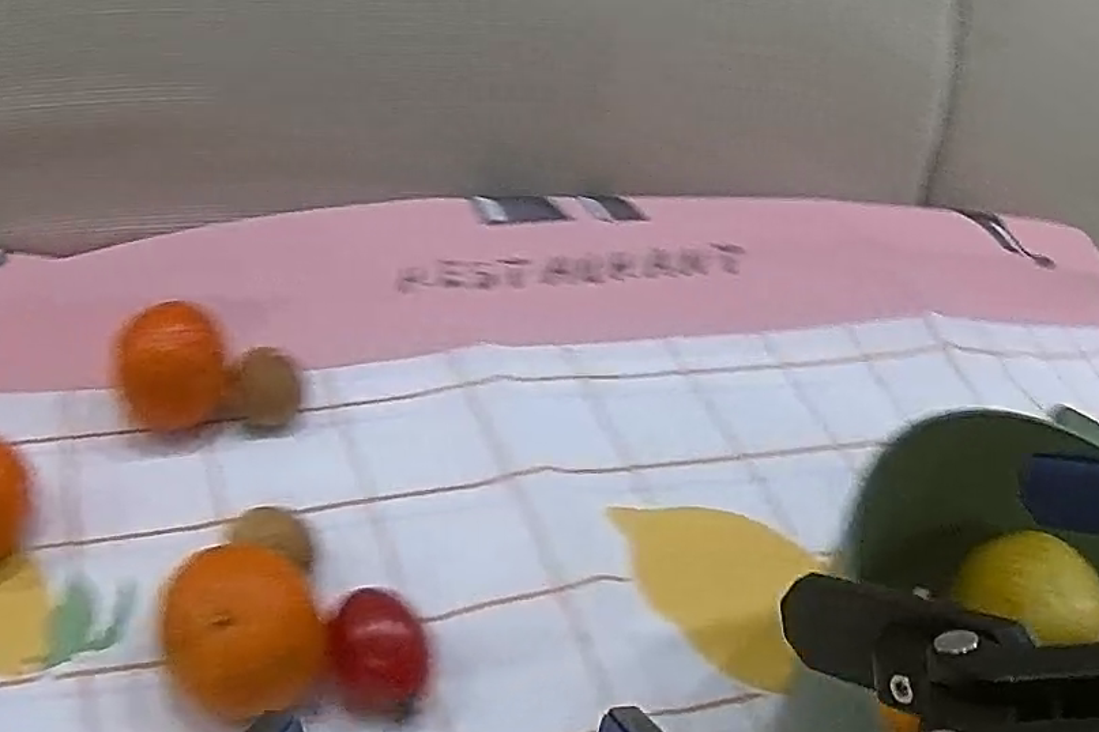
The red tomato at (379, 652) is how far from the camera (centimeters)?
27 centimeters.

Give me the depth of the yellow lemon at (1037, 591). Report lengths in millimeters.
280 millimeters or so.

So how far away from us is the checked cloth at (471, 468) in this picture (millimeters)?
Approximately 352 millimeters.

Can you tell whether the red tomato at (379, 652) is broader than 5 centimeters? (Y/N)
N.

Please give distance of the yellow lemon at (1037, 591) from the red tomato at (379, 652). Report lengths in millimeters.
About 205 millimeters.

